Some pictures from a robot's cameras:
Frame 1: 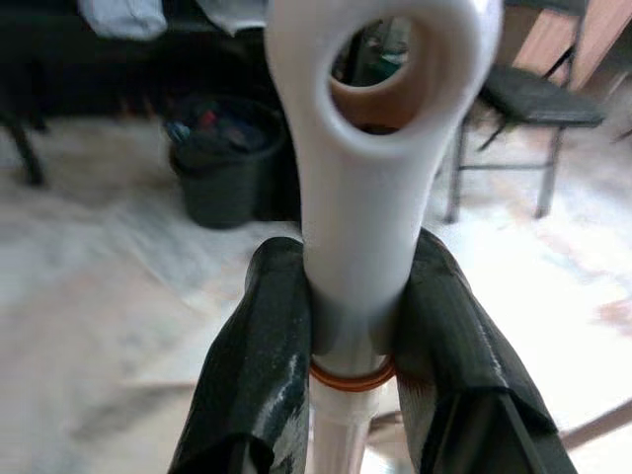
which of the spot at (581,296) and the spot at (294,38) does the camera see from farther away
The farther one is the spot at (581,296).
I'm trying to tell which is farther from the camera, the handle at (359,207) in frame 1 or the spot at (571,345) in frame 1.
The spot at (571,345) in frame 1 is more distant.
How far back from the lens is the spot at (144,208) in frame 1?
Approximately 1028 mm.
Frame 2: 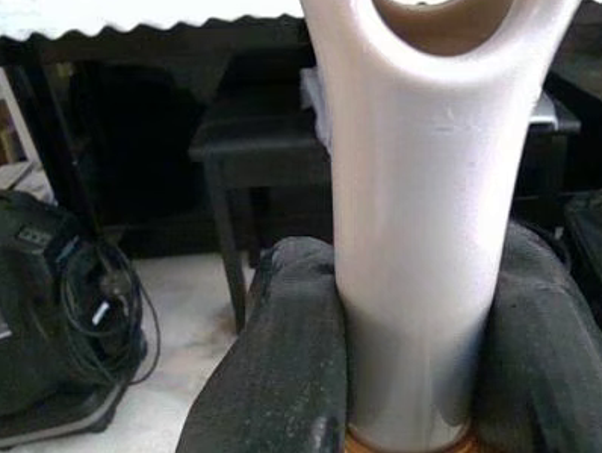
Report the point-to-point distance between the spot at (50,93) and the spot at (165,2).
It comes to 295 mm.
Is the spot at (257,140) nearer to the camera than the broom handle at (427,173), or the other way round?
That would be the broom handle at (427,173).
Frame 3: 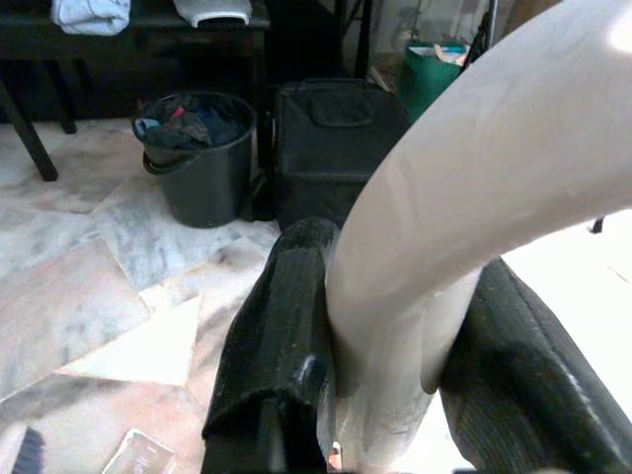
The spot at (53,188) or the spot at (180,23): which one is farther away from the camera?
The spot at (53,188) is farther.
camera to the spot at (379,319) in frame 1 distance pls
Looks like 78 mm.
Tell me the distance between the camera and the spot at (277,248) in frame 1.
88 mm, roughly.
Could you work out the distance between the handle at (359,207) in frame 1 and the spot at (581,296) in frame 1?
Straight line: 1344 mm.
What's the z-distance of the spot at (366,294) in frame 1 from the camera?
Estimated at 72 mm.
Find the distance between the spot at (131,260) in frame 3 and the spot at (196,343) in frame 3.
279 mm or so.
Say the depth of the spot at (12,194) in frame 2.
Roughly 1051 mm.
